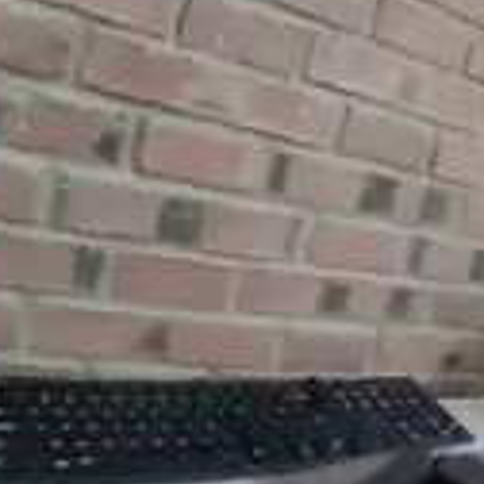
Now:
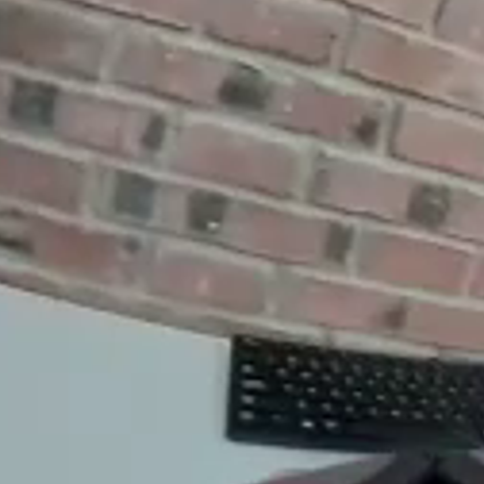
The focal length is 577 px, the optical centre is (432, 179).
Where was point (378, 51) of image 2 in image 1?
[116, 62]
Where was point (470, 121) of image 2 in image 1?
[219, 131]
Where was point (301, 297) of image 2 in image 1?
[53, 328]
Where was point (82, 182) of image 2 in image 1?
out of view
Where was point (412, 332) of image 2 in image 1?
[176, 353]
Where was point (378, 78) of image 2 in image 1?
[117, 91]
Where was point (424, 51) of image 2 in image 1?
[166, 61]
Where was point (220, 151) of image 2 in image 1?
out of view
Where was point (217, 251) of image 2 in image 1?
out of view
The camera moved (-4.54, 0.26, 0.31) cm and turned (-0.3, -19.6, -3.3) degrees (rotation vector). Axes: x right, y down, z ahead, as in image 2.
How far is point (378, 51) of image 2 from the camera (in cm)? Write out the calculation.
Same point in image 1: (116, 62)
Lens distortion: too large to triangulate
Depth ≈ 48.9 cm
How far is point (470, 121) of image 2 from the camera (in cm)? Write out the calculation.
Same point in image 1: (219, 131)
Lens distortion: too large to triangulate
Depth ≈ 52.6 cm
